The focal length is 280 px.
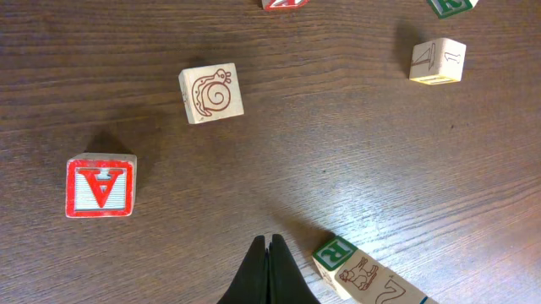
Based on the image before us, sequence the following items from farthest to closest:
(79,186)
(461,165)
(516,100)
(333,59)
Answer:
(516,100) > (461,165) > (333,59) > (79,186)

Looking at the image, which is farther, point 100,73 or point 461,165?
point 461,165

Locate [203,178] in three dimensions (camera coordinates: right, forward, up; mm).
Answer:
(-47, 191, -18)

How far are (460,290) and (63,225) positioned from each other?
1.308ft

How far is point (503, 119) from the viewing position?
0.318 metres

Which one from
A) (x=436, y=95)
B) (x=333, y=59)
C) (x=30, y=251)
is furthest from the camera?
(x=436, y=95)

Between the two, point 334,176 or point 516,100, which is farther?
point 516,100

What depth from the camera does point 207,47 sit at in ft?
0.602

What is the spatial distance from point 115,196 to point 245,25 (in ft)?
0.452

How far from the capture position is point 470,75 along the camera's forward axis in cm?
28.8

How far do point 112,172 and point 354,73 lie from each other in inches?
7.58

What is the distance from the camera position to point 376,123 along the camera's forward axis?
24.5 centimetres

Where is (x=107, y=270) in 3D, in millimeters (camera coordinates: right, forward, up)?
(-104, 173, -75)

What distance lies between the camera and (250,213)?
0.679ft

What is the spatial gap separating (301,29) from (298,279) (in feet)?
0.620

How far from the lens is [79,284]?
168 millimetres

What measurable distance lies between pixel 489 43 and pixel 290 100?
0.824 ft

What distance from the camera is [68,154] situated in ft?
0.522

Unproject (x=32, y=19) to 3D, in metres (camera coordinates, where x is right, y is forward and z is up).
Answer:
(-0.129, 0.147, 0.073)

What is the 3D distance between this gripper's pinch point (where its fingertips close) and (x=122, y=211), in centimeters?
9.3

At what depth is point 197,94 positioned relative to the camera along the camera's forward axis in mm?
154

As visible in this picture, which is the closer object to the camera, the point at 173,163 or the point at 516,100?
the point at 173,163

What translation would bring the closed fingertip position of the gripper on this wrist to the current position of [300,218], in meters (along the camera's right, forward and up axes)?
(0.025, 0.129, -0.020)

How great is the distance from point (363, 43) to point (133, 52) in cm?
17.7

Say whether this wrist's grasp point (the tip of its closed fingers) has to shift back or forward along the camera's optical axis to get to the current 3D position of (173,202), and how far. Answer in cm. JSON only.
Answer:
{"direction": "forward", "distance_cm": 9.0}

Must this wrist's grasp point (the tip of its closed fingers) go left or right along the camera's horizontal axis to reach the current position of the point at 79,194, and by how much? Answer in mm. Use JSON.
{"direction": "left", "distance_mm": 96}

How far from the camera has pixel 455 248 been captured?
308mm
